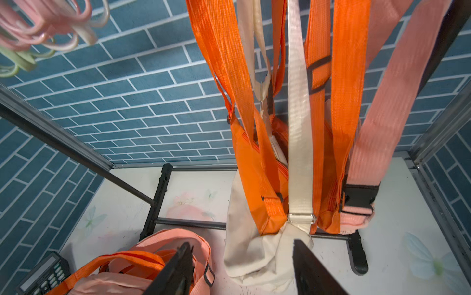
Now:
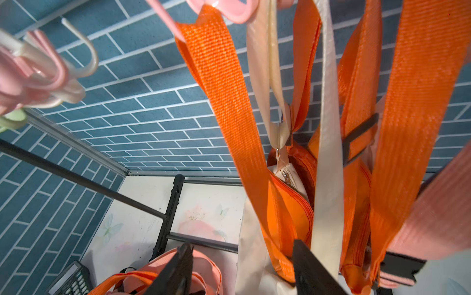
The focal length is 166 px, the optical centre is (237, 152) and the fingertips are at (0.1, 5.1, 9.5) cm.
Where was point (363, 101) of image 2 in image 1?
[320, 40]
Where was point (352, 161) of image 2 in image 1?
[316, 93]
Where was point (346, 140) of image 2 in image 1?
[309, 69]
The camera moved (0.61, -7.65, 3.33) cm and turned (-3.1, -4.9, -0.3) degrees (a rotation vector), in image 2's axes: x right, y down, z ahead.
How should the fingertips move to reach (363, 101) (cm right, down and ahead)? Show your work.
Match in image 1: (320, 40)
Lens distortion: small, but non-square pixels can throw off triangulation
Estimated depth: about 11.7 cm
Right of the camera: about 8.9 cm
Down from the camera: about -3.4 cm
From the fingertips = (right, down, depth) - fingertips = (8.9, -3.4, 11.7) - (0.1, 5.1, 9.5) = (8.8, -8.5, 2.2) cm
Would closing now pinch that exact spot? no
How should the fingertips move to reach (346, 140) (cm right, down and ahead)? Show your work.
Match in image 1: (309, 69)
Lens distortion: small, but non-square pixels can throw off triangulation
Estimated depth: about 12.1 cm
Right of the camera = (x - centre x) * depth / focal length = (346 - 237) * 12.1 / 166 = 7.9 cm
Down from the camera = (y - centre y) * depth / focal length = (140 - 152) * 12.1 / 166 = -0.9 cm
From the fingertips = (right, down, depth) - fingertips = (7.9, -0.9, 12.1) - (0.1, 5.1, 9.5) = (7.8, -6.0, 2.6) cm
Would closing now pinch that exact spot? no
